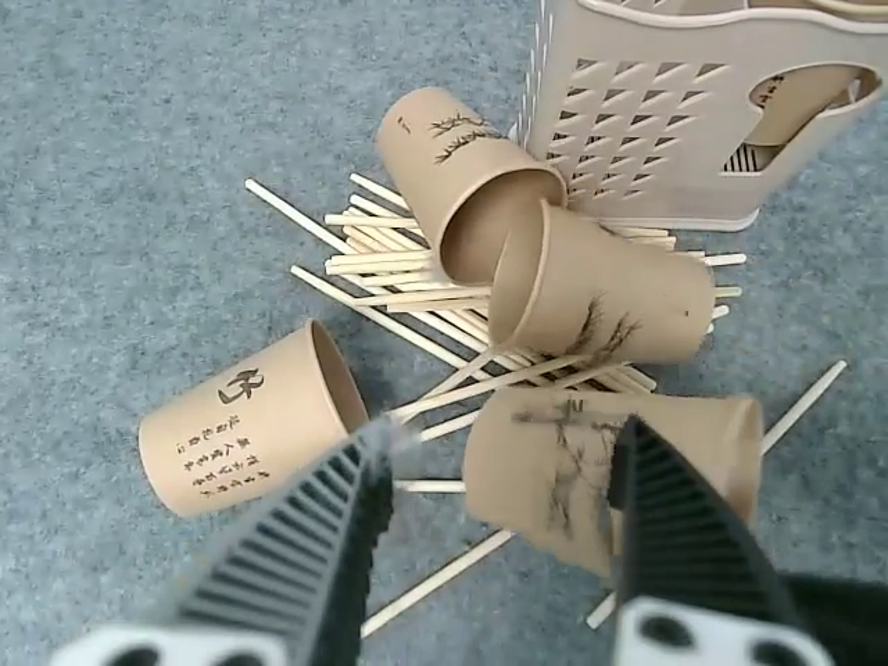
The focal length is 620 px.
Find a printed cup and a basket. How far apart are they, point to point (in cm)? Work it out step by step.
Printed cup: at (251, 432), depth ≈ 26.3 cm
Basket: at (652, 125), depth ≈ 27.7 cm
Offset across the image ≈ 21.8 cm
Depth offset = 27.7 - 26.3 = 1.4 cm
Total distance = √(offset across the image² + depth offset²) = √(21.8² + 1.4²) = 21.8 cm
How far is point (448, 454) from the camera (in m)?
0.33
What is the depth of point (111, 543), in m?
0.31
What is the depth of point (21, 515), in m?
0.31
